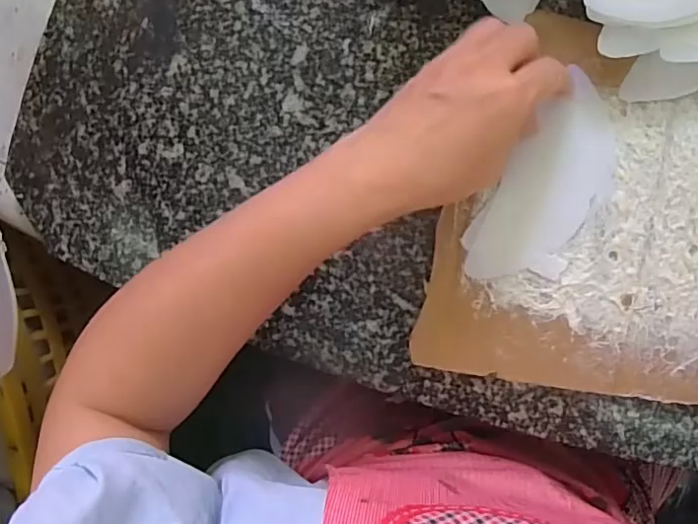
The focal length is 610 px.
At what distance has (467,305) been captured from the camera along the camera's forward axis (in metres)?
0.34

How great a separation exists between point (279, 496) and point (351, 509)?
3.4cm

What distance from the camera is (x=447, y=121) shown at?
0.26 m

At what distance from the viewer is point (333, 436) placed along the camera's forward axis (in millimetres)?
437

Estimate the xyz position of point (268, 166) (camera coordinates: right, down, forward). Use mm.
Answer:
(-49, -54, 355)

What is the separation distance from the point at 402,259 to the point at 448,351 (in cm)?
5.8

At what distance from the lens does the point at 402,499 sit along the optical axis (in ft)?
0.90

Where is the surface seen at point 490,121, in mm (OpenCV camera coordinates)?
(61, -63, 260)

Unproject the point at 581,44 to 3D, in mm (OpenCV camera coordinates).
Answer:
(127, -126, 313)

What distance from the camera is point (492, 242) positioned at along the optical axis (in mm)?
329

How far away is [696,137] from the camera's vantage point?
303 mm

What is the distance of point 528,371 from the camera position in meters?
0.34

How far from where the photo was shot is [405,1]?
0.33 m

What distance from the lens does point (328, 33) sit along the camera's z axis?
1.123 feet
